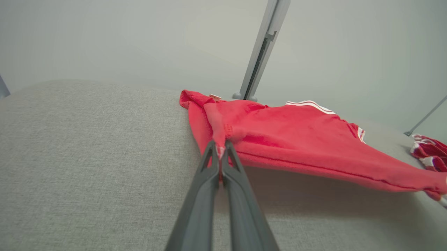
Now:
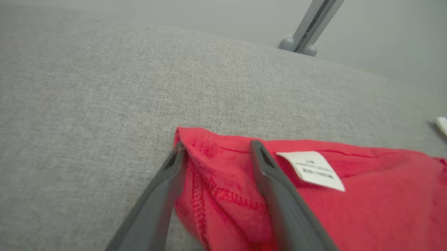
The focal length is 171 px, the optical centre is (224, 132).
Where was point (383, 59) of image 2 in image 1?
[304, 100]
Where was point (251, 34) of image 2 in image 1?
[213, 92]
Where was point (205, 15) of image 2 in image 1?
[182, 83]
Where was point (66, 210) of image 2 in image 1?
[135, 138]
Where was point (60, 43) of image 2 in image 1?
[117, 96]
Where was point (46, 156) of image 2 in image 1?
[125, 126]
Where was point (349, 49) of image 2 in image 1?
[279, 96]
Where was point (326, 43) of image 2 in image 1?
[263, 94]
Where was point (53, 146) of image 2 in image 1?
[127, 124]
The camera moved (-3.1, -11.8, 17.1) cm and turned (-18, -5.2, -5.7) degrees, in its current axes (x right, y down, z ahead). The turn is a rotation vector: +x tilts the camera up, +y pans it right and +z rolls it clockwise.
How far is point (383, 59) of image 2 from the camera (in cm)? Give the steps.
Same point in image 1: (304, 100)
Lens distortion: too large to triangulate
Depth ~ 52.1 cm
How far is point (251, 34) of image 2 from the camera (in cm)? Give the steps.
Same point in image 1: (213, 92)
Lens distortion: small
Without the rotation = (213, 92) rotated by (18, 5.2, 5.7) degrees = (236, 28)
Shift in x = 236 - 251 = -15 px
Pixels from centre = 236 - 224 = 12 px
Depth = (focal length * move right - pixels from centre * move ahead) / shift = (171 * (-3.1) - 12 * 17.1) / (-15) = (-530.1 - 205.2) / (-15) = -735.3 / (-15) = 49.0 cm
